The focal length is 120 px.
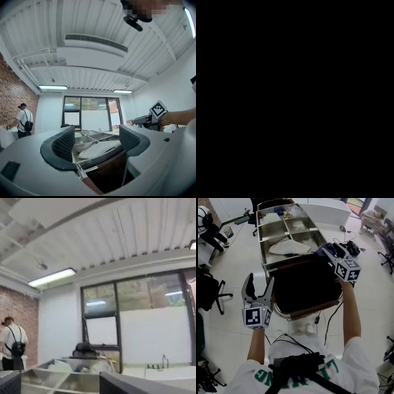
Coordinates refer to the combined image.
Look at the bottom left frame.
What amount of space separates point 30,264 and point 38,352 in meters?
2.762

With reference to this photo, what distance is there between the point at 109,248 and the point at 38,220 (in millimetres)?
1643

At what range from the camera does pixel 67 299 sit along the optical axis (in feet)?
11.548

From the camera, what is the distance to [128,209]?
171.6cm

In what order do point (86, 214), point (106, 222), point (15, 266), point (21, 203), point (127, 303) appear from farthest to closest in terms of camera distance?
point (127, 303), point (15, 266), point (106, 222), point (86, 214), point (21, 203)

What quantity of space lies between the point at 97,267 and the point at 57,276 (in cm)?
119.5

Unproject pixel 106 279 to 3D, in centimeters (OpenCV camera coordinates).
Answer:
(24.4, -45.6, 338.6)

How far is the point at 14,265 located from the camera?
2424 mm

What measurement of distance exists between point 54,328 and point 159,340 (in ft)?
9.262

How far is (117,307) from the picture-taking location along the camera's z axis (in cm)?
319.9

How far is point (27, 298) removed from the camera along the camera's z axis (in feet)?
10.659

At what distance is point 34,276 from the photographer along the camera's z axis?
3.122 metres

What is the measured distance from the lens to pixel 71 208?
120.3cm

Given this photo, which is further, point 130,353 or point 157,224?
point 130,353

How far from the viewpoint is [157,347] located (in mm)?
2679

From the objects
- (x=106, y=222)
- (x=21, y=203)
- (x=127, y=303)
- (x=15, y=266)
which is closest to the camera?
(x=21, y=203)

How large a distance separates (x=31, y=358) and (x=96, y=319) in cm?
232.5

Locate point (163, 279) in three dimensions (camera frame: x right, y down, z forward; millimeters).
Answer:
(1664, -433, 3075)

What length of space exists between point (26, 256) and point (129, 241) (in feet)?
7.160

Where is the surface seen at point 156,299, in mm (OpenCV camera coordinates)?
(1436, 60, 3007)

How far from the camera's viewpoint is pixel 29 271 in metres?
2.806

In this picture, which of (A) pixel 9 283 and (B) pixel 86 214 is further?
(A) pixel 9 283

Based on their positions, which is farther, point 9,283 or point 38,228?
point 9,283
